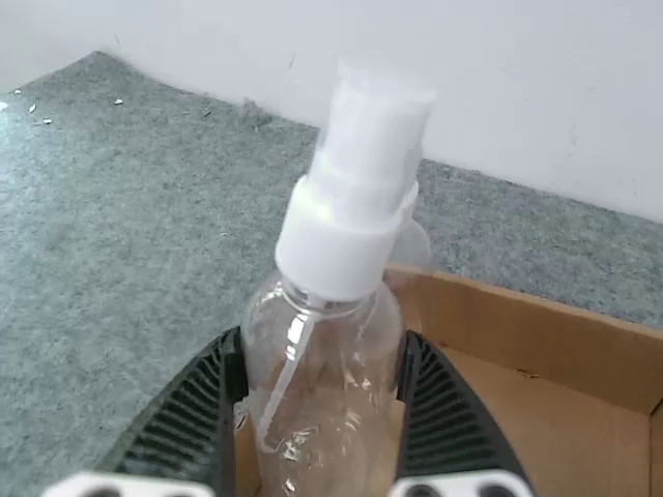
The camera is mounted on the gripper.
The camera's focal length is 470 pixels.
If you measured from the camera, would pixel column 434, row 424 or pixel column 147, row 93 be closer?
pixel column 434, row 424
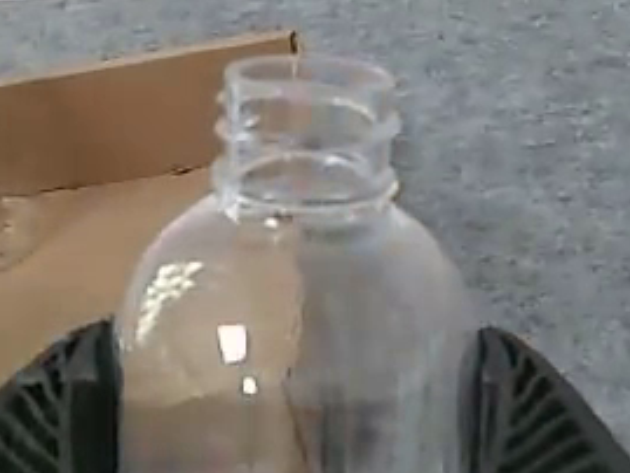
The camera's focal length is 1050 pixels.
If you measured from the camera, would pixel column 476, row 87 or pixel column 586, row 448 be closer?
pixel column 586, row 448
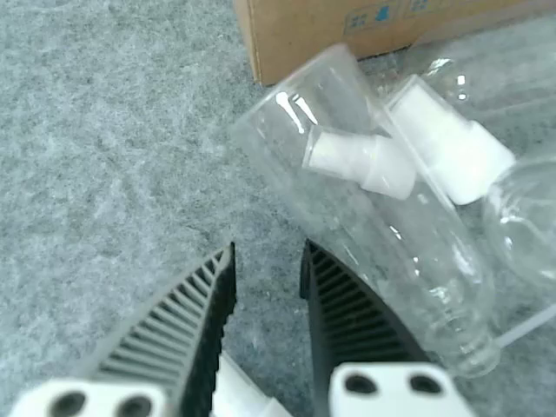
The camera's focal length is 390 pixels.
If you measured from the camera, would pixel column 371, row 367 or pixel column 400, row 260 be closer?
pixel column 371, row 367
